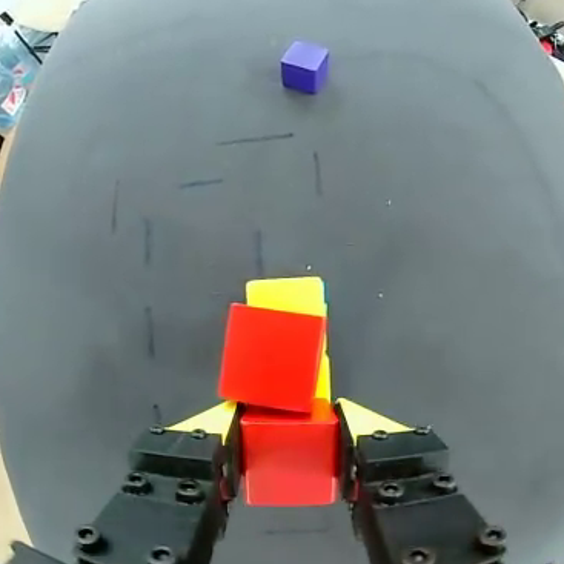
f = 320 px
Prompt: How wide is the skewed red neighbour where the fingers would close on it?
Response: 1.2 inches

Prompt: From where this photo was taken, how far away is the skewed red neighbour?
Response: 3.8 inches

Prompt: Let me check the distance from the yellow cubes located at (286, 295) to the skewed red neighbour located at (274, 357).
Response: 1.5 inches

